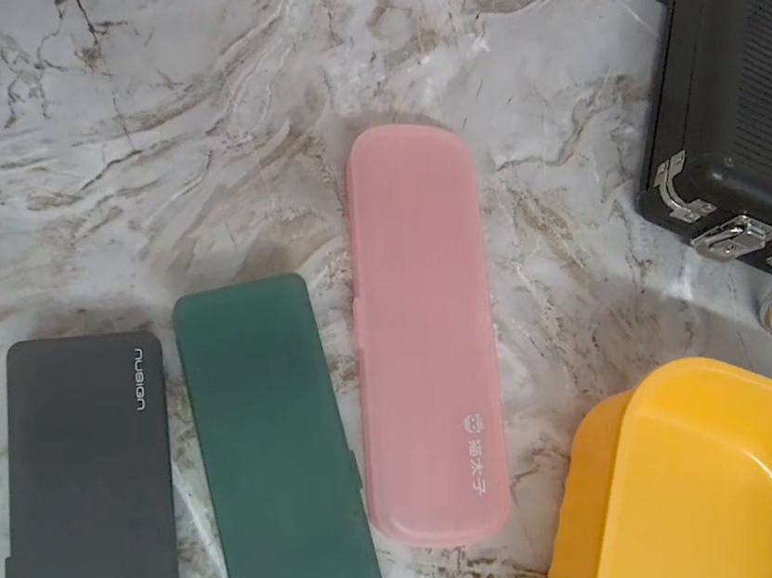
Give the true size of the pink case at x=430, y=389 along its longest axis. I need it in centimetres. Approximately 22 centimetres.
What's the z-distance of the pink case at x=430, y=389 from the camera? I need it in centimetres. Close to 33 centimetres.
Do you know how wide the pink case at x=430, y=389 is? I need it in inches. About 3 inches across.
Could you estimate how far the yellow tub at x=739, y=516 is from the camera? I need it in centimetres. Estimated at 36 centimetres.
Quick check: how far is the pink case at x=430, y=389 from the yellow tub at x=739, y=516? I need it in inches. Approximately 8 inches.
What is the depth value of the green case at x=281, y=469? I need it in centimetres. It's 30 centimetres away.
